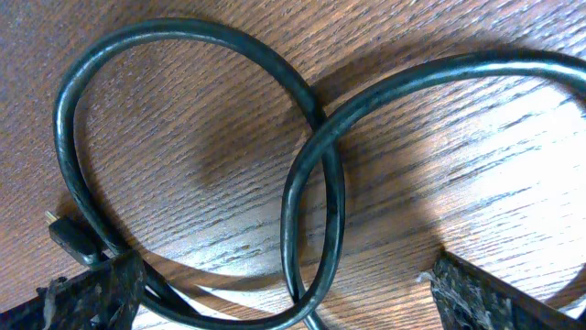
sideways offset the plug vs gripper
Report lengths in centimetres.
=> Left by 9.1 cm.
